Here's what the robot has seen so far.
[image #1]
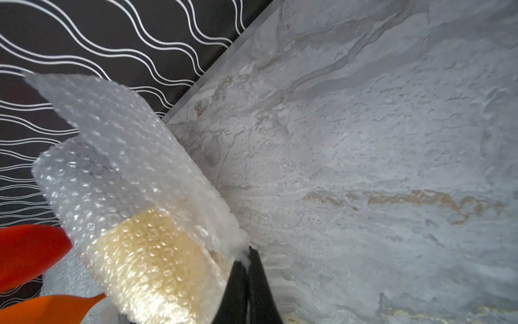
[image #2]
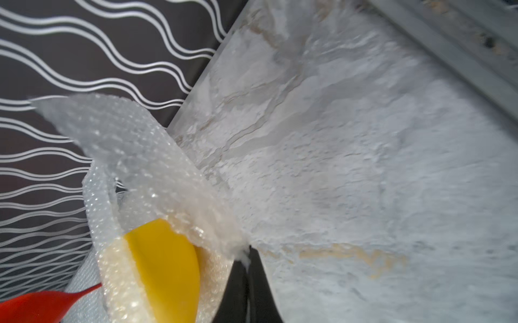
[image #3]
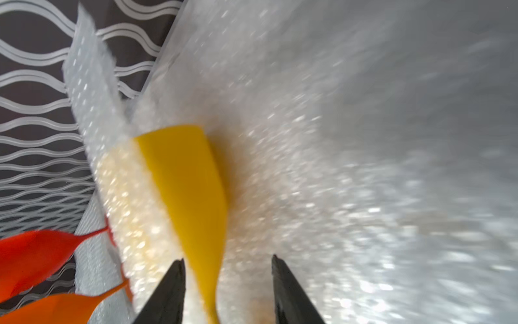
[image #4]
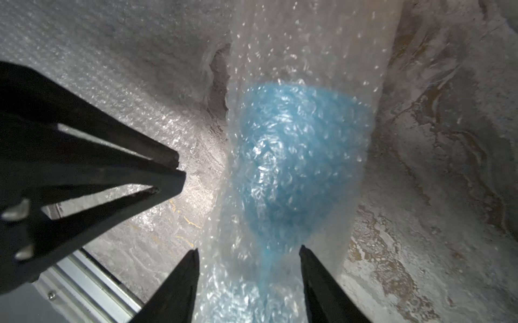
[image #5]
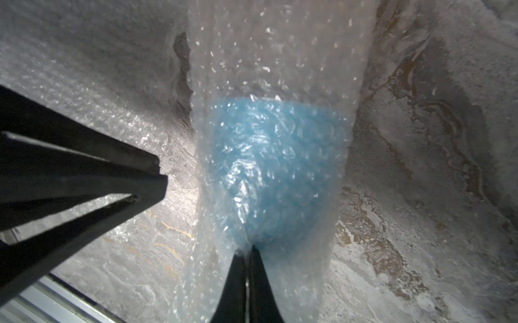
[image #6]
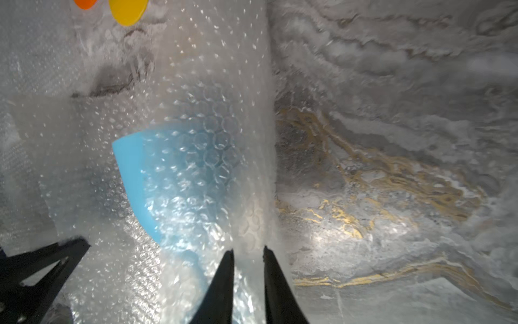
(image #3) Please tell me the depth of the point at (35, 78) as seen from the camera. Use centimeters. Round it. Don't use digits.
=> twenty centimetres
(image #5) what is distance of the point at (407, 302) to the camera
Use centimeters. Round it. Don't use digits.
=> sixteen centimetres
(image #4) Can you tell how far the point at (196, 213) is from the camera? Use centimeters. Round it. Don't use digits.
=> twenty centimetres
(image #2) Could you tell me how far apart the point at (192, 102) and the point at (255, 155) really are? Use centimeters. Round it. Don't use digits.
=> eleven centimetres
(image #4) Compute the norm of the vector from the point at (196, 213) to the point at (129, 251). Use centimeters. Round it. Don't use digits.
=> ten centimetres
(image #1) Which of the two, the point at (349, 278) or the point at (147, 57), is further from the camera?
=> the point at (147, 57)
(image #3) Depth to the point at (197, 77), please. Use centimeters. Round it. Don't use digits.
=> eighteen centimetres
